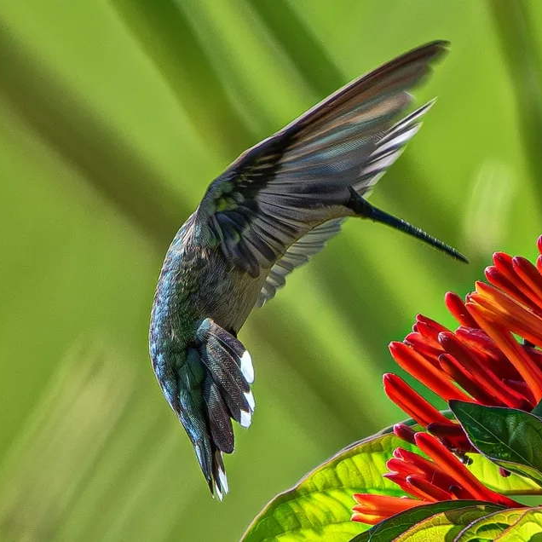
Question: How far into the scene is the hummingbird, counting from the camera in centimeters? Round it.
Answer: 17 cm

